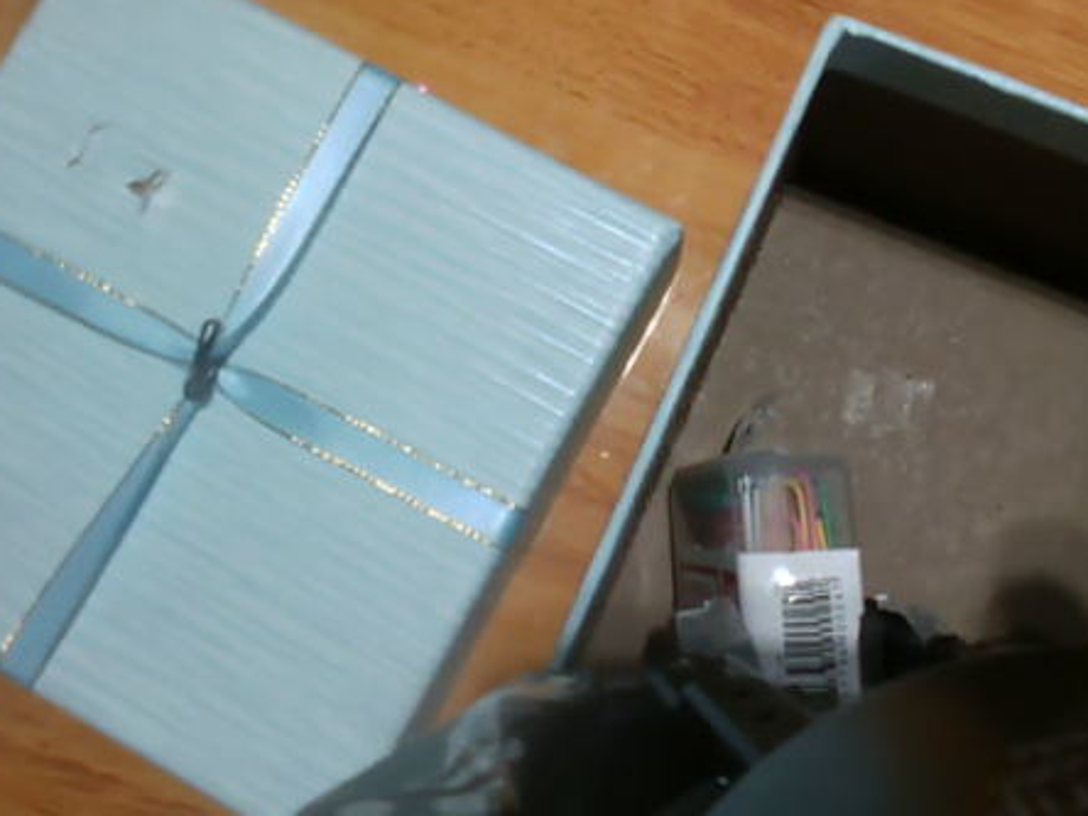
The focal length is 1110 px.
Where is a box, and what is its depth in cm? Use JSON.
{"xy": [187, 474], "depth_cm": 23.1}
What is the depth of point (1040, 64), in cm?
26.9
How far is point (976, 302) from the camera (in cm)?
26.0
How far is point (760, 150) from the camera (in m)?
0.27
